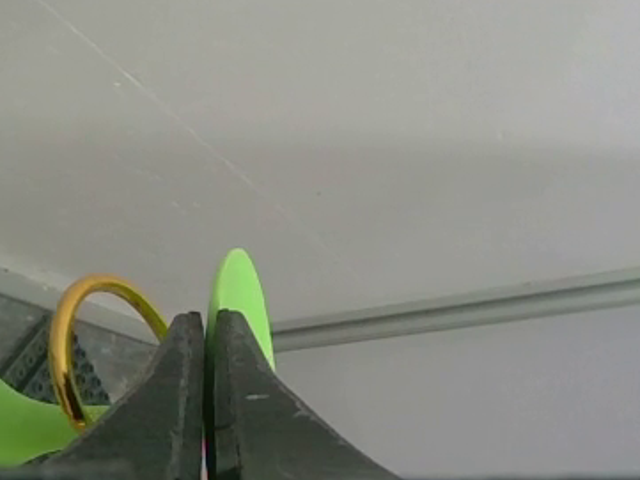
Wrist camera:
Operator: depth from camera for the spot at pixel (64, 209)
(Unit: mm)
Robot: It's 514 millimetres away.
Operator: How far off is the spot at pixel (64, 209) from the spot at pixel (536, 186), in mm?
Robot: Estimated: 328 millimetres.
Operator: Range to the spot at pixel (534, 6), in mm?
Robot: It's about 361 millimetres away.
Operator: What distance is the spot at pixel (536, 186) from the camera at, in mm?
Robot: Maybe 554 millimetres.
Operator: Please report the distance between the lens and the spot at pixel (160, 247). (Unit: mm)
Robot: It's 598 millimetres away.
